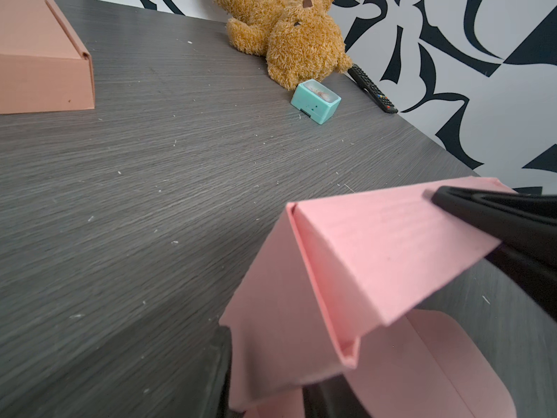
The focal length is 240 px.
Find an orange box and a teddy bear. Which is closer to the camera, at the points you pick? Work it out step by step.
Orange box: at (2, 58), depth: about 15.8 cm
Teddy bear: at (289, 31), depth: about 37.7 cm
Comparison: 15.8 < 37.7
Closer to the camera: orange box
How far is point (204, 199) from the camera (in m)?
0.196
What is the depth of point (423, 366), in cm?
16.7
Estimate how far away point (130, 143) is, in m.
0.204
